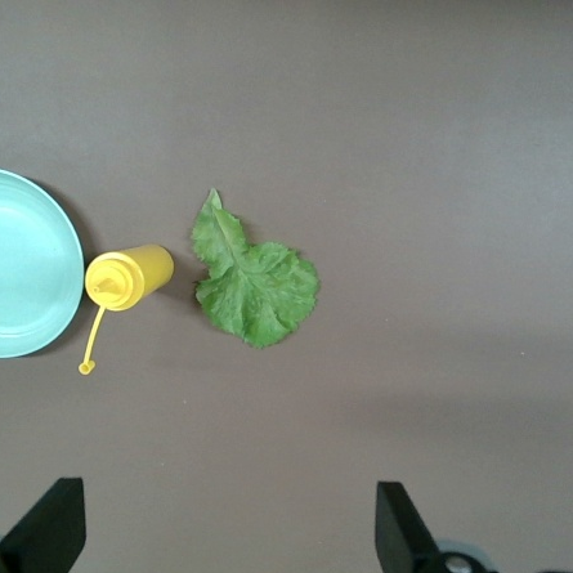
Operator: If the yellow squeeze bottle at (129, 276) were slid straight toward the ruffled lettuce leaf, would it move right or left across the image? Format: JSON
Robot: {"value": "right"}
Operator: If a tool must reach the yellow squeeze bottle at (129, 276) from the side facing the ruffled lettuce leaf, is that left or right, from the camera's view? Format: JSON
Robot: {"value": "right"}
